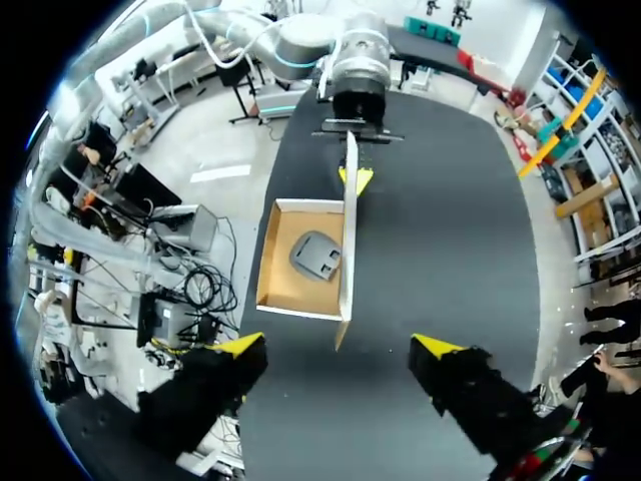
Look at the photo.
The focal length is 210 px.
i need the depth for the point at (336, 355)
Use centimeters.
33.5 centimeters

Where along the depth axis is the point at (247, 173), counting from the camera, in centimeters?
135.1 centimeters

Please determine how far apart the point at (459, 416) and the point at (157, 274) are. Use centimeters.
127.3 centimeters

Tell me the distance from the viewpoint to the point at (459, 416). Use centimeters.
4.6 centimeters

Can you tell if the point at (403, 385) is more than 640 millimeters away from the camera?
No

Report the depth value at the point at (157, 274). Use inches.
32.7 inches

